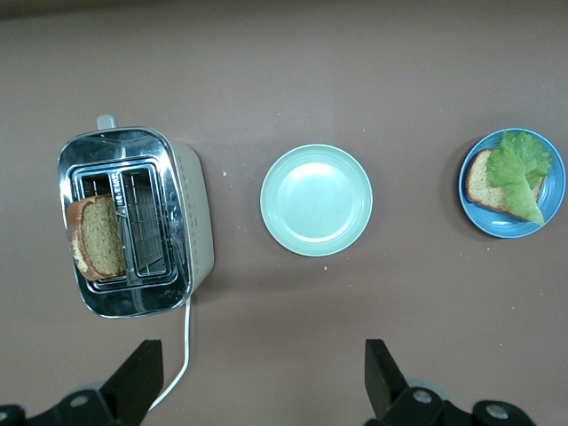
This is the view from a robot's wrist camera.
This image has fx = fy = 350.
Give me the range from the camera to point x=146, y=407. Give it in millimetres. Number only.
131

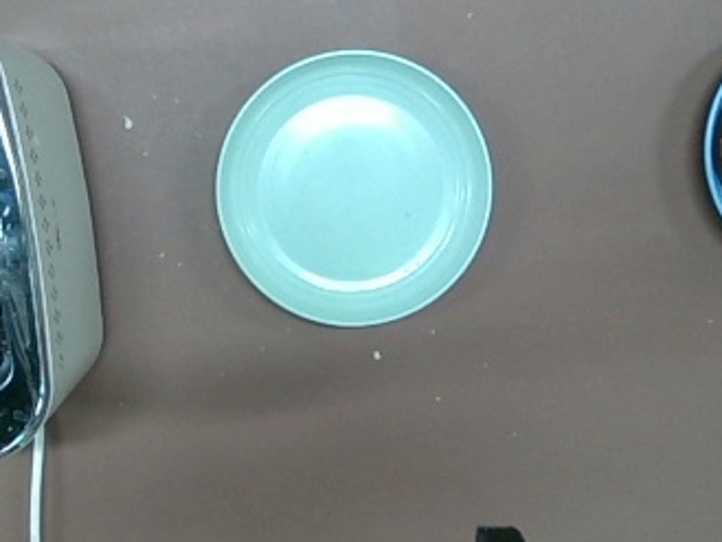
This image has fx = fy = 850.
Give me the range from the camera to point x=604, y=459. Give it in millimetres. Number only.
684

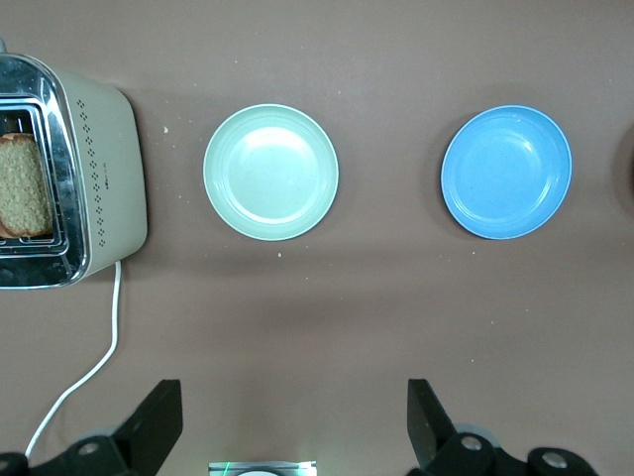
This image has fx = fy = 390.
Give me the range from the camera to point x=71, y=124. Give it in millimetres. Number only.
405

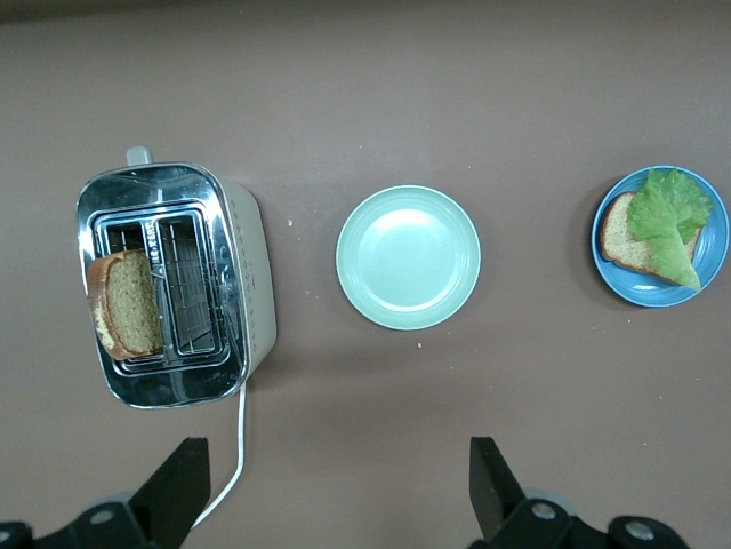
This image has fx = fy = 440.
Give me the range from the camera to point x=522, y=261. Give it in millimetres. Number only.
635

